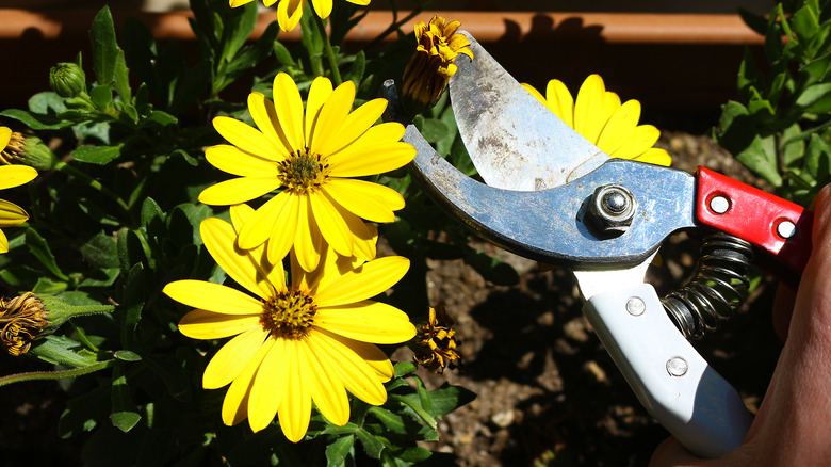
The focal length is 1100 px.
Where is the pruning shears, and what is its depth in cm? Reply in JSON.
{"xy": [614, 237], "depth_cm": 27.6}
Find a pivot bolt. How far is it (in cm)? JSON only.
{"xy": [612, 210], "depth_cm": 27.4}
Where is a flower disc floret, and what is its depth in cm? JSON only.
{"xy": [289, 313], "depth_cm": 26.7}
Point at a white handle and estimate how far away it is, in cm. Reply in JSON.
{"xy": [668, 371], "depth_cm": 26.7}
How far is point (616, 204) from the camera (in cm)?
27.4
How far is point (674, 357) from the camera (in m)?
0.268
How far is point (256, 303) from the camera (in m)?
0.271
